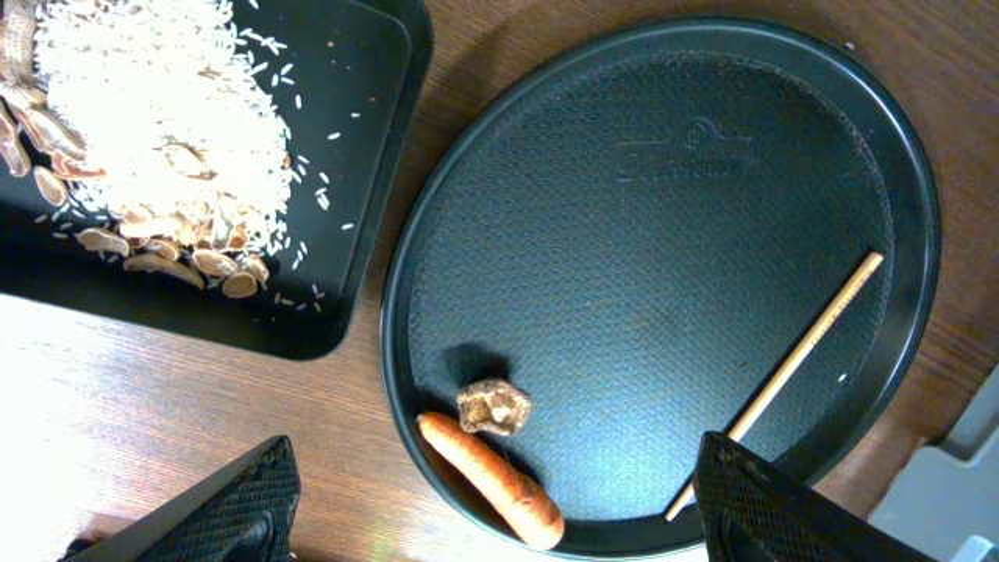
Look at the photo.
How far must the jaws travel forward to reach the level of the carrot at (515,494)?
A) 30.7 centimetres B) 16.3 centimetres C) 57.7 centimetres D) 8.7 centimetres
B

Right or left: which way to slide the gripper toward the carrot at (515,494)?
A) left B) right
B

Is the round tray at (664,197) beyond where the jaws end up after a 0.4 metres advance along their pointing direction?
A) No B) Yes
A

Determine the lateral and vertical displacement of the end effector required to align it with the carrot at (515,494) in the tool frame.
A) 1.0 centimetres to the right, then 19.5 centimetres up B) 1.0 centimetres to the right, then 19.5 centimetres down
B

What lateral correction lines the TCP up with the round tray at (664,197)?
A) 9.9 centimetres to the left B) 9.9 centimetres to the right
B

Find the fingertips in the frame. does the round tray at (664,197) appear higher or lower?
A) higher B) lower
A

